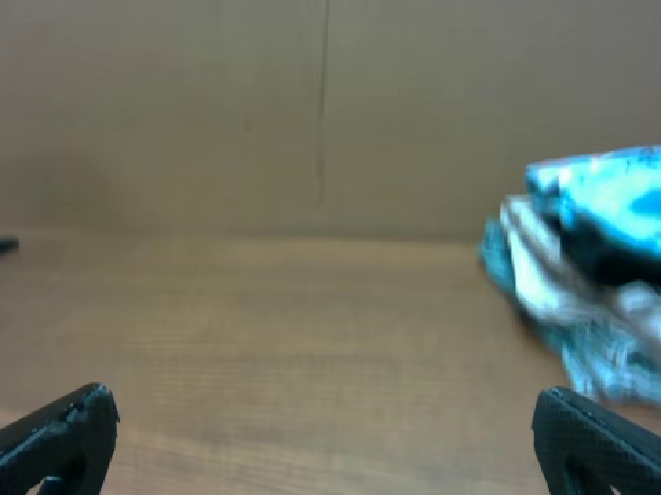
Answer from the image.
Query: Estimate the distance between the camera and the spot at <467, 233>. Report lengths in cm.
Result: 62.0 centimeters
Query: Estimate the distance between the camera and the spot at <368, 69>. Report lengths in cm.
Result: 54.6 centimeters
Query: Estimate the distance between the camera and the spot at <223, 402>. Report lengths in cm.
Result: 36.1 centimeters
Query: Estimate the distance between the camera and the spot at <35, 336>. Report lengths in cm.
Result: 45.5 centimeters
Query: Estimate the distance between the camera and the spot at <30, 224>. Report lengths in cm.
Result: 73.9 centimeters
